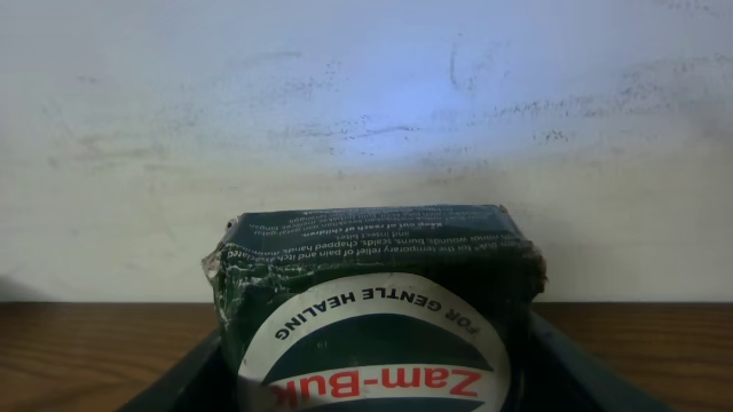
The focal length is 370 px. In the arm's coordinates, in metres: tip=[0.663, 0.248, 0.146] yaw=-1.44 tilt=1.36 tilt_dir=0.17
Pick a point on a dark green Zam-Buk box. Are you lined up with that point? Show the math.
Dark green Zam-Buk box: pixel (372, 296)
Spot straight below the gripper: (362, 340)
Gap right in the image ≈ 0.008 m
Gap up in the image ≈ -0.013 m (as if seen from straight overhead; perspective puts the point's pixel above the landing spot)
Image right, in the arm's axes = (cos(yaw), sin(yaw)) = (cos(-1.44), sin(-1.44)) = (0.130, -0.991)
Image up, in the arm's axes = (-sin(yaw), cos(yaw)) = (0.991, 0.130)
Move = gap right × image right + gap up × image up = 0.008 × (0.130, -0.991) + (-0.013) × (0.991, 0.130) = (-0.012, -0.010) m
Target = tip + move = (0.663, 0.248) + (-0.012, -0.010) = (0.651, 0.238) m
Distance to move = √((-0.012)² + (-0.010)²) = 0.016 m
Lined up (within 0.02 m)? 0.016 < 0.02, so yes
